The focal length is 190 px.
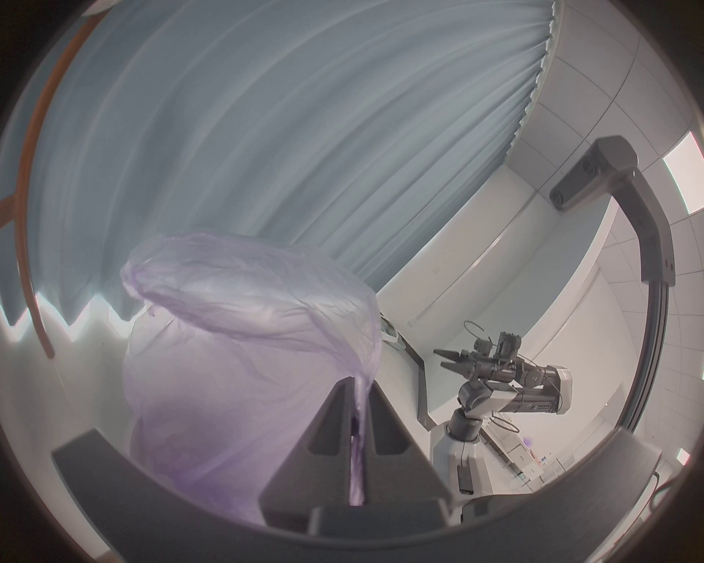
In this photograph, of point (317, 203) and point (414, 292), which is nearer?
point (317, 203)

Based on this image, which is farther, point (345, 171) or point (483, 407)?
point (345, 171)

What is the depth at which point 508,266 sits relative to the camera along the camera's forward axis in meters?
1.786

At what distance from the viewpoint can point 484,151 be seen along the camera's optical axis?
106.8 cm

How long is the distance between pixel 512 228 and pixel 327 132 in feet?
7.642

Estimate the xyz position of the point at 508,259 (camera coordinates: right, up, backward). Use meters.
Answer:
(1.782, 0.257, -1.787)

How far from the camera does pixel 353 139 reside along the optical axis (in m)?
0.489

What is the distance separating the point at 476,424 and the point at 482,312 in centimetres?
195.3

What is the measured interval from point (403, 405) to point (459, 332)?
127.7cm

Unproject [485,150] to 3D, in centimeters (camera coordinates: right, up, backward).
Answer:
(101.4, 99.8, -107.3)

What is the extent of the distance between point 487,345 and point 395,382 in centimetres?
115.9

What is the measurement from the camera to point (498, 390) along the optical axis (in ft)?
1.088

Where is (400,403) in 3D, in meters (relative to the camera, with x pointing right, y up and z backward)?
(0.331, -0.831, -1.153)

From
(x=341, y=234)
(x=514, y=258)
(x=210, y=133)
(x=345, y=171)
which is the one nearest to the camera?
(x=210, y=133)

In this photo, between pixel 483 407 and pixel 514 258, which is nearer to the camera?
pixel 483 407

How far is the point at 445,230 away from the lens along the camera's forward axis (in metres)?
2.005

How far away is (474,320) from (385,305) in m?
1.065

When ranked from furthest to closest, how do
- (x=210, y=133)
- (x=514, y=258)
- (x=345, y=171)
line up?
(x=514, y=258), (x=345, y=171), (x=210, y=133)

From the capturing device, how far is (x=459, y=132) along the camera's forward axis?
68.7cm

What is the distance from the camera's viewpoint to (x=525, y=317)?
1072 millimetres

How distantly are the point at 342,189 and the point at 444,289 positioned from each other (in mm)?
1855

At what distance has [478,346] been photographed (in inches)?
15.02

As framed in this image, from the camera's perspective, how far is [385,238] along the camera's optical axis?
1.198 meters
